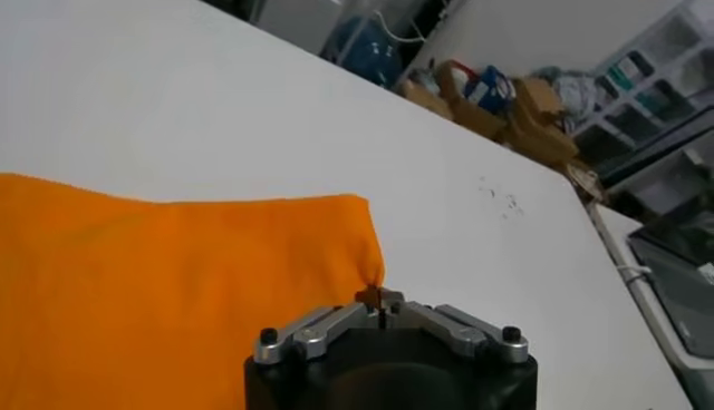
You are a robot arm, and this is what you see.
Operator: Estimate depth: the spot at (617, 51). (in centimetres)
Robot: about 228.8 centimetres
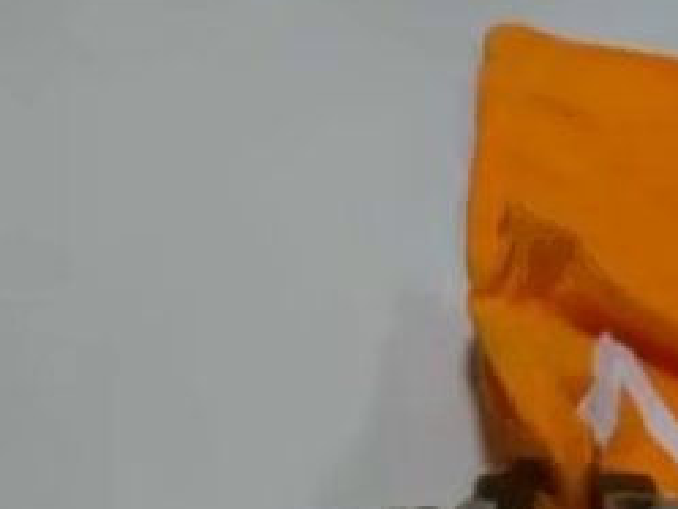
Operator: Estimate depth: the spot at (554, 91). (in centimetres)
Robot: about 41.9 centimetres
